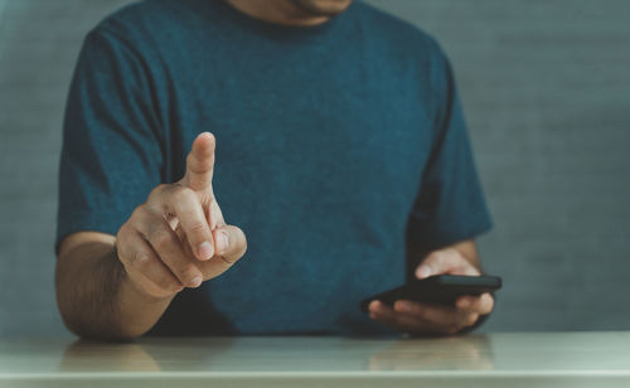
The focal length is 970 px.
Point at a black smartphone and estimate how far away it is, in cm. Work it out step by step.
Position in the image: (437, 290)
Edges: (360, 302), (500, 281)
Apparent size = √((500 − 360)² + (302 − 281)²) = 142 px
Physical size ≈ 14.0 cm
Distance = focal length × physical size / apparent size = 970 × 14.0 / 142 = 95.6 cm
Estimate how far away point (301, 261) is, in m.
1.201
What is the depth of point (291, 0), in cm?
123.1
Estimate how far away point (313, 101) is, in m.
1.255
